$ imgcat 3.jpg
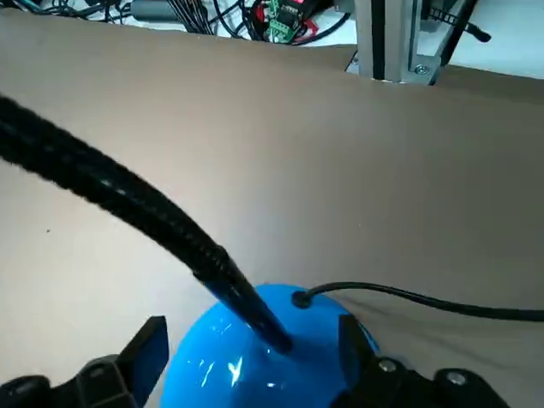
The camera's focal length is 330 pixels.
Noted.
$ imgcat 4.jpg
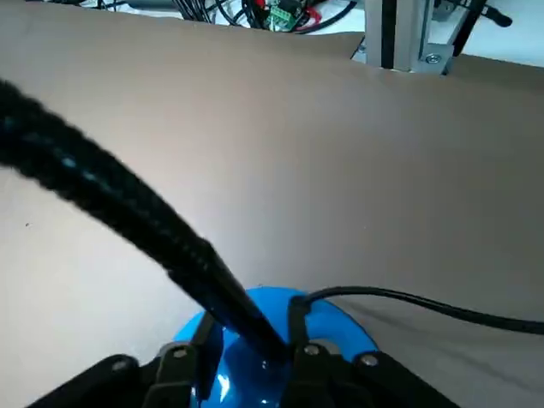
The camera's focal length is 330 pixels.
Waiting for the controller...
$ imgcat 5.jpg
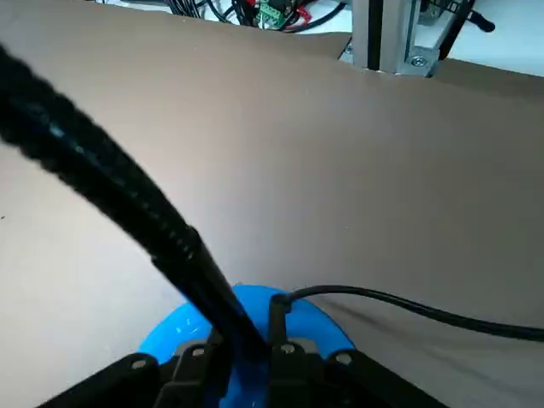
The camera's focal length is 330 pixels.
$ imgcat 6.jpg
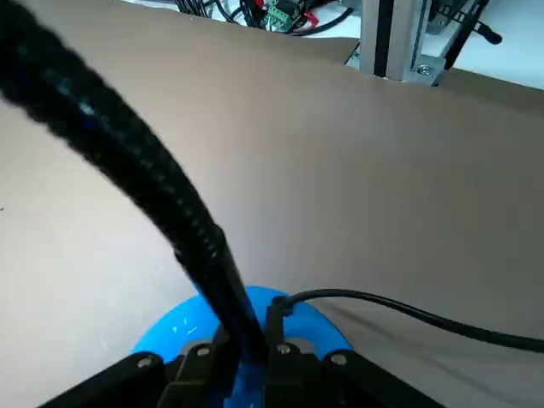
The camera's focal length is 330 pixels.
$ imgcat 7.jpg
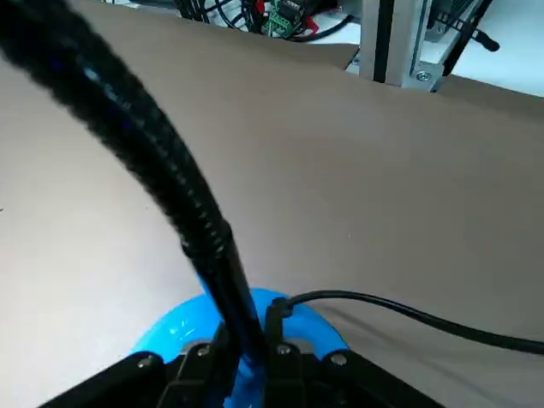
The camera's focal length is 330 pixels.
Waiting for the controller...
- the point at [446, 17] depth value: 247 millimeters
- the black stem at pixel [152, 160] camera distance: 55 millimeters
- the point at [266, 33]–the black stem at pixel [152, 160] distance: 367 millimeters
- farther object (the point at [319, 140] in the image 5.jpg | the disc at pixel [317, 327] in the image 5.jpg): The point at [319, 140] in the image 5.jpg
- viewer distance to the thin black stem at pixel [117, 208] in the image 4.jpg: 54 millimeters
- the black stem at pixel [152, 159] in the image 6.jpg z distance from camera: 54 millimeters
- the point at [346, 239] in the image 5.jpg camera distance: 207 millimeters
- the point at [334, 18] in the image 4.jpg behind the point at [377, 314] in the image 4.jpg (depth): 167 millimeters
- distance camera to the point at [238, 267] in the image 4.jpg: 219 millimeters
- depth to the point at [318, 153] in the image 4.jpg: 250 millimeters
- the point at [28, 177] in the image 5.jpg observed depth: 301 millimeters
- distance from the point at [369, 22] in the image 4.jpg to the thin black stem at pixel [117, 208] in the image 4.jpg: 259 millimeters
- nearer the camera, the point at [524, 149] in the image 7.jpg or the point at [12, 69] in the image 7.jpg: The point at [524, 149] in the image 7.jpg
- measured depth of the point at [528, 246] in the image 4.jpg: 182 millimeters
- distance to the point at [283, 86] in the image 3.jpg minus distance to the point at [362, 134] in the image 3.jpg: 55 millimeters
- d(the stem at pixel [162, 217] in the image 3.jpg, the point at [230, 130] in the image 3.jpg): 253 millimeters
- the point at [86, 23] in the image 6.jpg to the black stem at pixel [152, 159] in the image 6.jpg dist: 499 millimeters
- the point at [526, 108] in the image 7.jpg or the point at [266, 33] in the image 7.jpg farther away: The point at [266, 33] in the image 7.jpg
